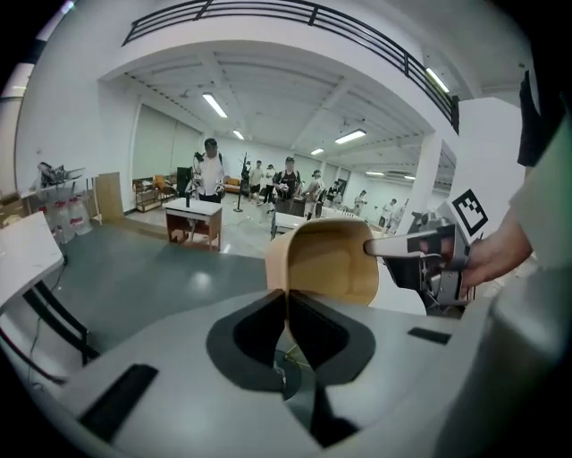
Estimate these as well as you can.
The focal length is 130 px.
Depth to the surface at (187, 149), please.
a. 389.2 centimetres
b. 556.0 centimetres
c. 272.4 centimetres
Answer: a
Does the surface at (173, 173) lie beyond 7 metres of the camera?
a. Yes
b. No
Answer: b
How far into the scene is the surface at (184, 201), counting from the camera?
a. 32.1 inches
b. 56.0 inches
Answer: b
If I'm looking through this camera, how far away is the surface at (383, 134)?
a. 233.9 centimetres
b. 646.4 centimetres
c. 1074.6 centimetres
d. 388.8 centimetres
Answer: a
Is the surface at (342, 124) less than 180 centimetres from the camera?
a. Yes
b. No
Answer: b
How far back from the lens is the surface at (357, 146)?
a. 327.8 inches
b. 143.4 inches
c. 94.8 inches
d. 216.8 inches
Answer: b
